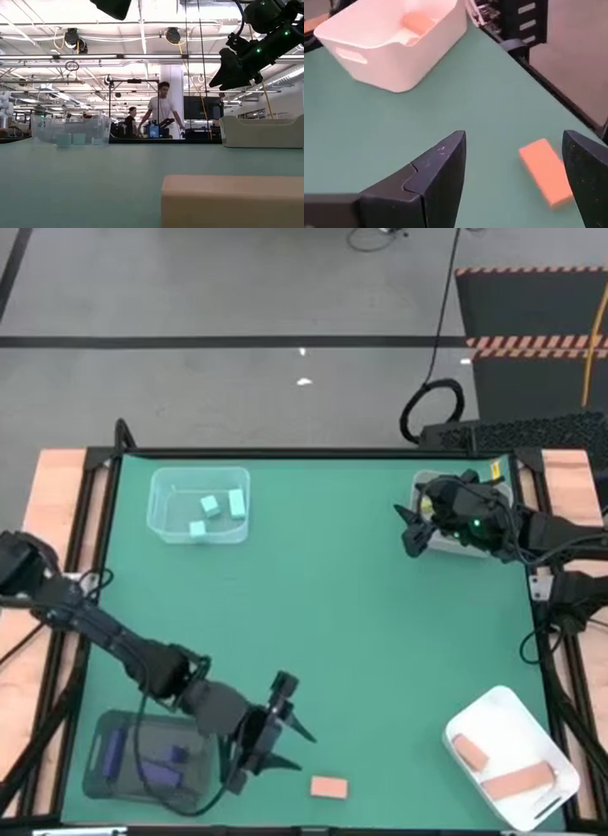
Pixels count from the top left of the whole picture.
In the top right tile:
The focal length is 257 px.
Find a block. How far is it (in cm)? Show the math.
Position in the image: (546, 171)
Opposite edges: (531, 142), (566, 202)
Span in pixels = √((566 − 531)² + (202 − 142)²) = 69 px
Actual span ≈ 6.4 cm
Depth = focal length × actual span ÷ span in pixels = 257 × 6.4 ÷ 69 = 23.8 cm
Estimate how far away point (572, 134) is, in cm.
10.1
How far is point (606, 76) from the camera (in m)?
1.581
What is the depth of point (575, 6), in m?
2.229
